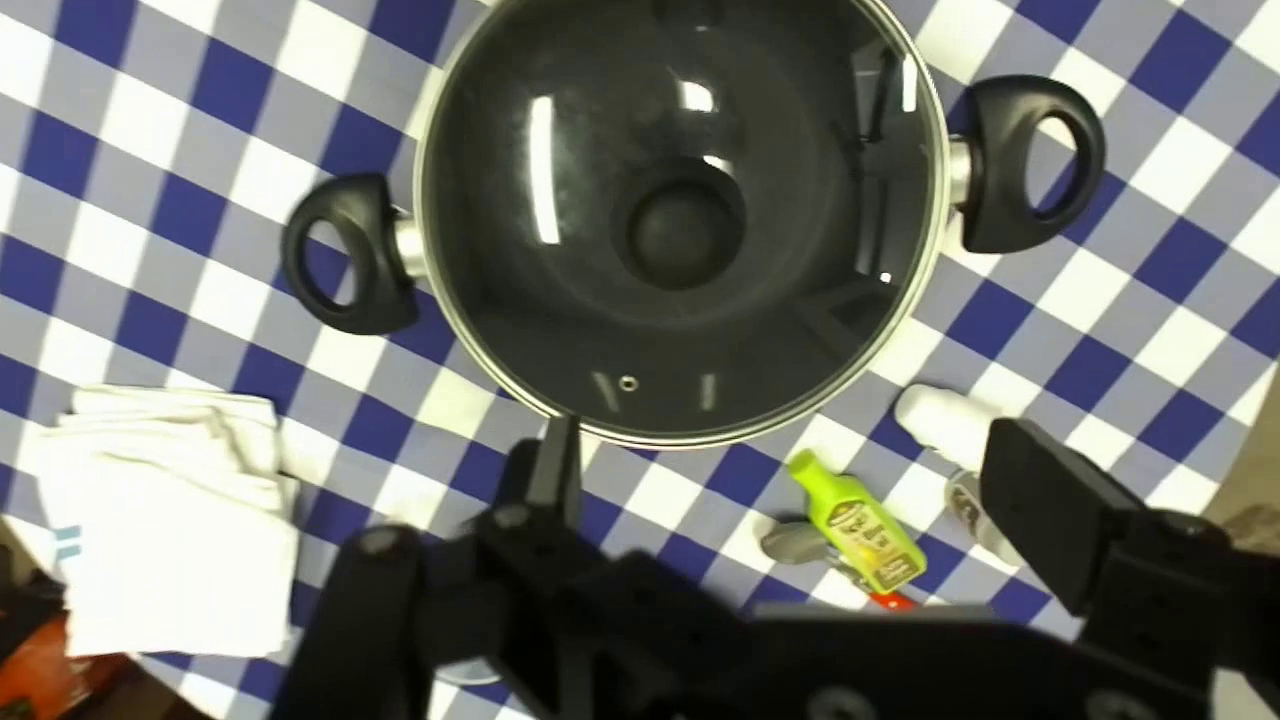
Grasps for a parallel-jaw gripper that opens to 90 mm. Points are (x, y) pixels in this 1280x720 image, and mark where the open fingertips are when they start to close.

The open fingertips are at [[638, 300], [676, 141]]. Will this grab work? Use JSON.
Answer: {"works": true}

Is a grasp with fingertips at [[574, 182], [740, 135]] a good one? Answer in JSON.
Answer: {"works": false, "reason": "slips"}

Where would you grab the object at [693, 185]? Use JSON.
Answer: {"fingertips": [[596, 251], [758, 201]]}

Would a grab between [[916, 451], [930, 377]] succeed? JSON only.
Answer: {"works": true}

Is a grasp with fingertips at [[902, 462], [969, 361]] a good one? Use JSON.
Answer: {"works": true}

